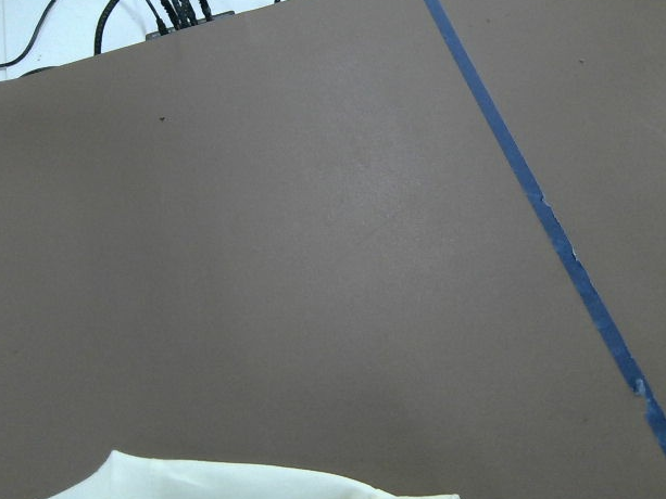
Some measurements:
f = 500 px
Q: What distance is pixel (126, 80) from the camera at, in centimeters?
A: 37.3 cm.
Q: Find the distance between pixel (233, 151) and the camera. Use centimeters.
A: 34.1 cm, roughly.
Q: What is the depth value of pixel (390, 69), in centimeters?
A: Somewhere near 35.7 cm.
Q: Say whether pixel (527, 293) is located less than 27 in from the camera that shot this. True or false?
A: True
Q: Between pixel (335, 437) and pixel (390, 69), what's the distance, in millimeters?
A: Roughly 249 mm.
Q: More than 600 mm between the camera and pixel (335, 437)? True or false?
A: False
